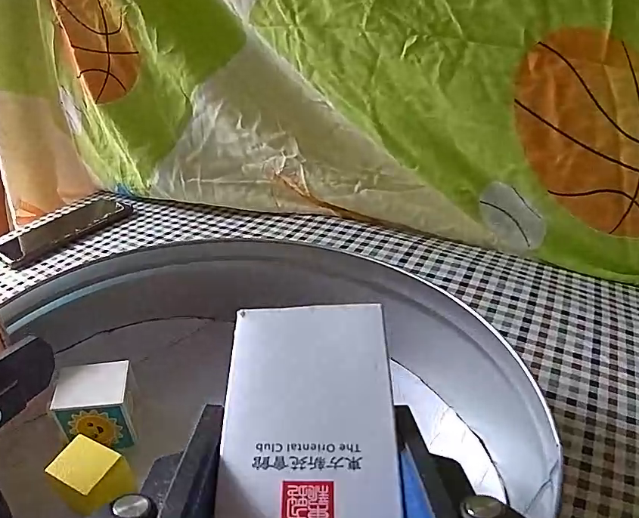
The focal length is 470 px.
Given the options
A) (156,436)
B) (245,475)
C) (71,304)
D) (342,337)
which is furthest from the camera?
(71,304)

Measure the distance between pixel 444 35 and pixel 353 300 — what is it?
220mm

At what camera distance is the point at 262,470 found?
0.092m

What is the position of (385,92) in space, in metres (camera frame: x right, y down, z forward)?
(0.055, -0.140, 0.370)

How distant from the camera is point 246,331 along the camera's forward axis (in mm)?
121

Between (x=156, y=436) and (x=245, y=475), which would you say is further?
(x=156, y=436)

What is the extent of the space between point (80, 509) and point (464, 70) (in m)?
0.370

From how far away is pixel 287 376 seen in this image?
0.111 meters

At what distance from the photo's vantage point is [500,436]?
184mm

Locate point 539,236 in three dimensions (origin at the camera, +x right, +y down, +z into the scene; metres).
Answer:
(0.194, -0.023, 0.379)

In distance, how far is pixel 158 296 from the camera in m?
0.276

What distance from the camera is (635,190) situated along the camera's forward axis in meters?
0.304

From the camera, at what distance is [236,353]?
0.116 m

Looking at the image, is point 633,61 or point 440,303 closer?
point 440,303

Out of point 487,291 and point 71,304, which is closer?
point 71,304

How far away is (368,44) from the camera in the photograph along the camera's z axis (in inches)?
13.83

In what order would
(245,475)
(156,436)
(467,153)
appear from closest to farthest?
(245,475), (156,436), (467,153)

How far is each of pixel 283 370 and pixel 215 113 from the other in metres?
0.392

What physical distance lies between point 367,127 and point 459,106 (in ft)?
0.285

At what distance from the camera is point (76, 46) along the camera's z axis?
44.3 centimetres

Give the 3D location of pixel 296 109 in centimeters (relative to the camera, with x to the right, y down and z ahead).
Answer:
(-2.1, -14.1, 42.1)

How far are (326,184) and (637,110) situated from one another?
0.291 meters

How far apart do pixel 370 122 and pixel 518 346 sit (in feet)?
0.734
